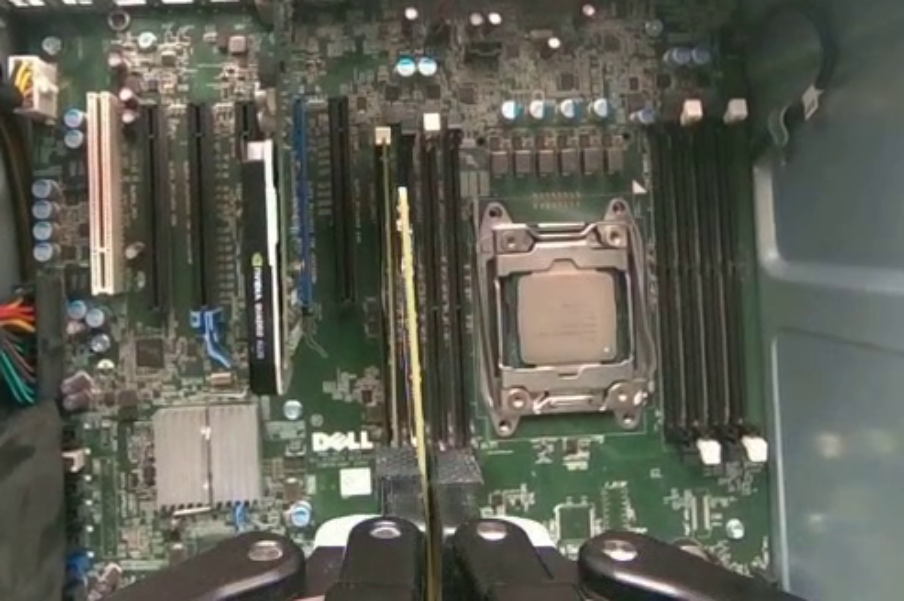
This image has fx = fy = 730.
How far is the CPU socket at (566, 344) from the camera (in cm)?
32.2
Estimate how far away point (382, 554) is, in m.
0.103
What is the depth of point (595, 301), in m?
0.318
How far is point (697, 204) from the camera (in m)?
0.329
